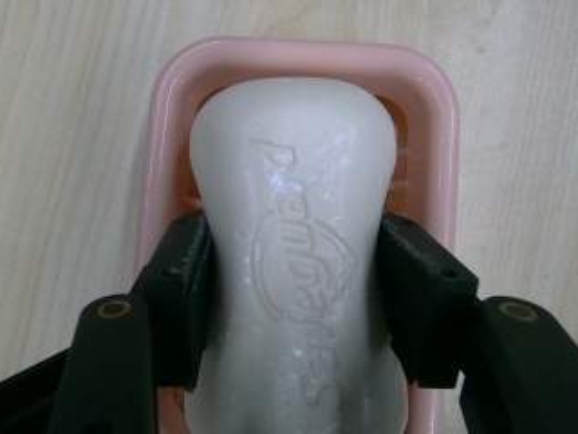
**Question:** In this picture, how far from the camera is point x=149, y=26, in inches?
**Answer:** 5.5 in.

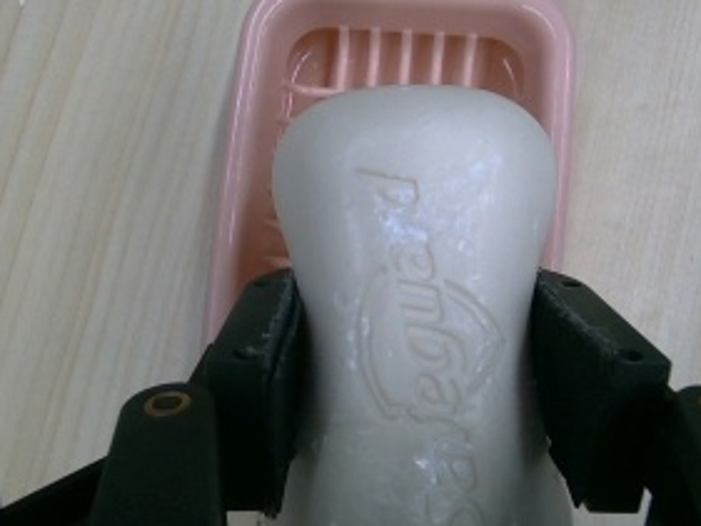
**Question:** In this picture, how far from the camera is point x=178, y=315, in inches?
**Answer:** 6.6 in.

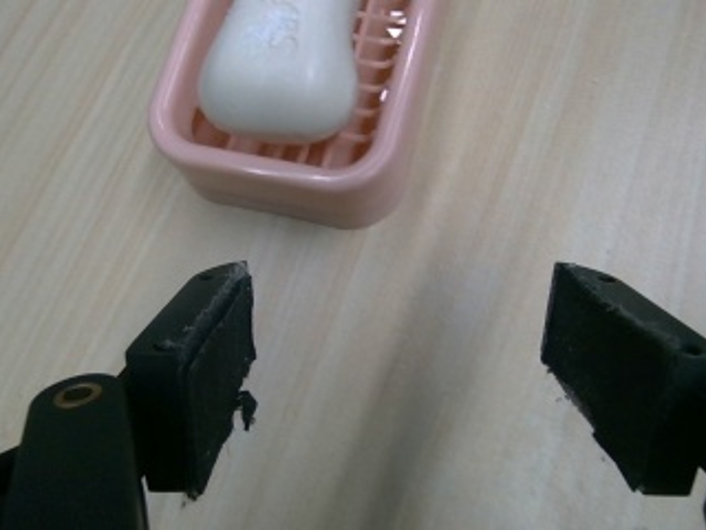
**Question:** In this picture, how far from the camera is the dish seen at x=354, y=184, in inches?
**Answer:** 5.7 in.

